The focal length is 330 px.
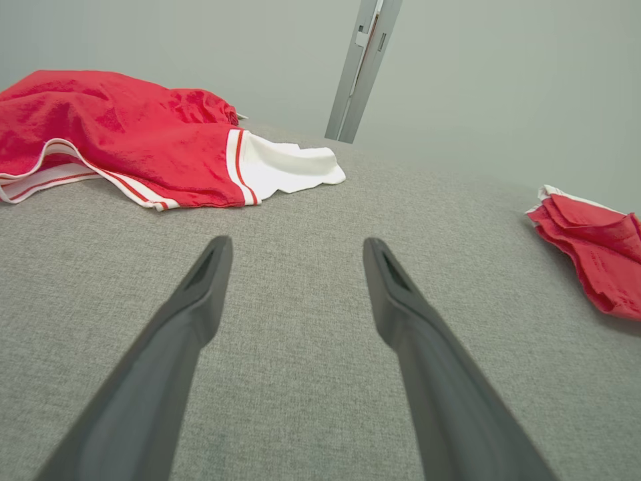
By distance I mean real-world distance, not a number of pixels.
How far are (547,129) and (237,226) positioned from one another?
2.951 ft

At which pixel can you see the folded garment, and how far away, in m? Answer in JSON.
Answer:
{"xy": [615, 261], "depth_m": 0.303}

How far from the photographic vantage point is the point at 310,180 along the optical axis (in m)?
0.333

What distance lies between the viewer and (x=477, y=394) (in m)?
0.063

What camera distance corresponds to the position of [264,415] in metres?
0.169

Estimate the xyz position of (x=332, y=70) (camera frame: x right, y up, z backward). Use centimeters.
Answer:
(2.7, 38.3, -72.1)

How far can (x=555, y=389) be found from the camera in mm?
228

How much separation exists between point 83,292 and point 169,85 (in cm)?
69.0

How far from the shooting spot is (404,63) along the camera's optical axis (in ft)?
2.366

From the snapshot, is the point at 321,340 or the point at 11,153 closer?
the point at 321,340

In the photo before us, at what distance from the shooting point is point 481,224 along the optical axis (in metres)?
0.362

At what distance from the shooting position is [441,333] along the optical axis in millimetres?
74

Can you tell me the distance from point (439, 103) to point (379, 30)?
22.1 cm

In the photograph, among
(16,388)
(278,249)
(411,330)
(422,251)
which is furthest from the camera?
(422,251)

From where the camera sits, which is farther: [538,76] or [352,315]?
[538,76]

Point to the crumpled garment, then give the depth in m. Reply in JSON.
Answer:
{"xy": [93, 139], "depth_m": 0.241}

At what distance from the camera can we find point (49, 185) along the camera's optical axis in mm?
235

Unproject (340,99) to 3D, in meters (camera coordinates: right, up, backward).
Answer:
(0.046, 0.334, -0.761)
